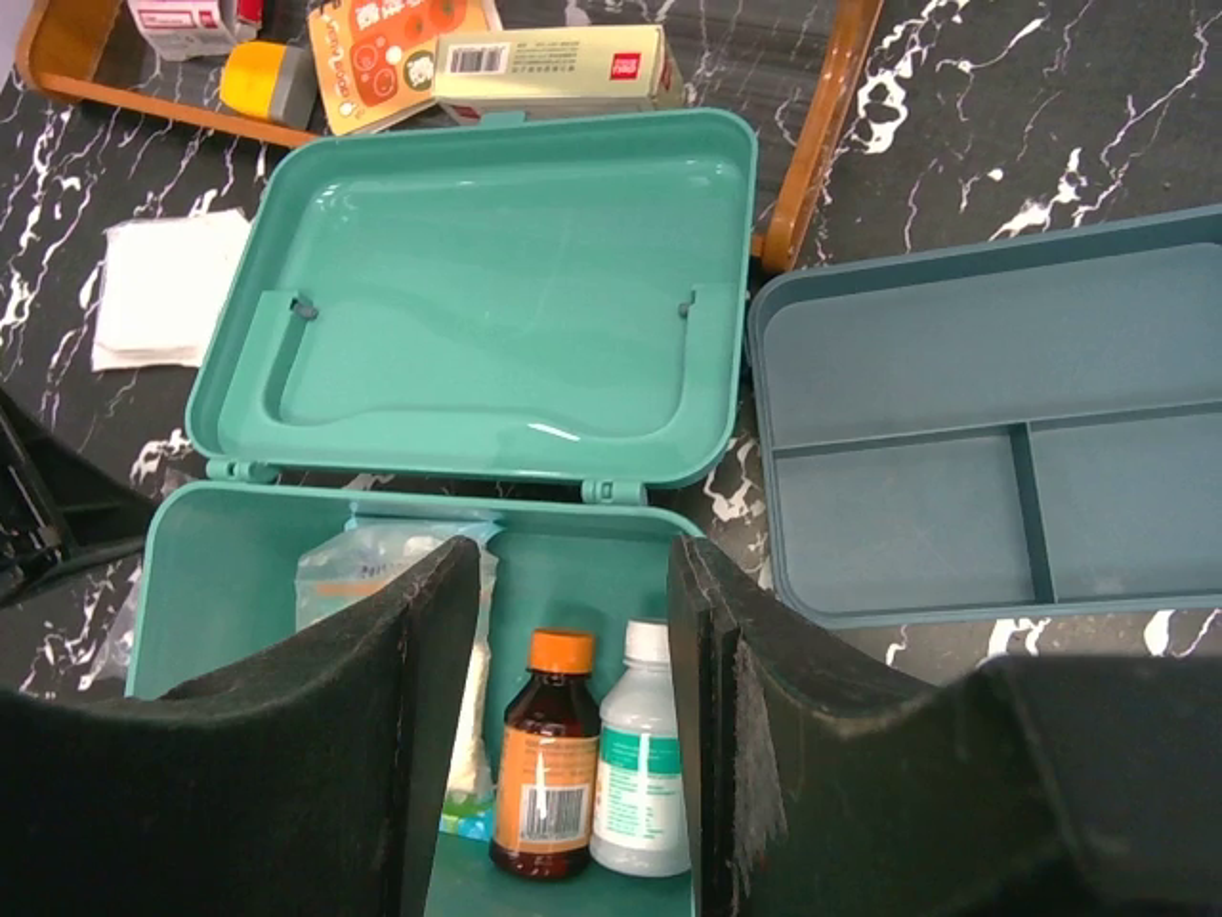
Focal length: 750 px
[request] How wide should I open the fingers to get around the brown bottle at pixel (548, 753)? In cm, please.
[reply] 4.0 centimeters.
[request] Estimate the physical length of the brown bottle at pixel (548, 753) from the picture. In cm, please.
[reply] 10.1 centimeters.
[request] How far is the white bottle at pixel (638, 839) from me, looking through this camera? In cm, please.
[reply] 29.8 centimeters.
